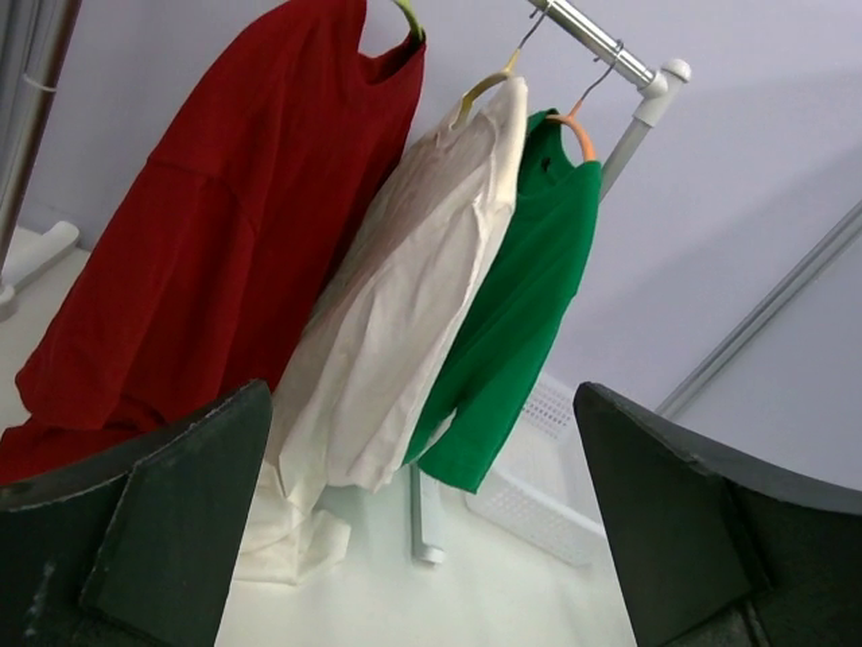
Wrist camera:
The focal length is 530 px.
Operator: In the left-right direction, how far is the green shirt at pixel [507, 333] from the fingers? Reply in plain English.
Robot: Relative to the jaws, the side-to-side position of the green shirt at pixel [507, 333] is 6.1 cm to the right.
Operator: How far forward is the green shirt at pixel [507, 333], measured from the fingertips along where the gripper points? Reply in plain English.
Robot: The forward offset of the green shirt at pixel [507, 333] from the gripper's fingertips along the approach axis is 19.2 cm.
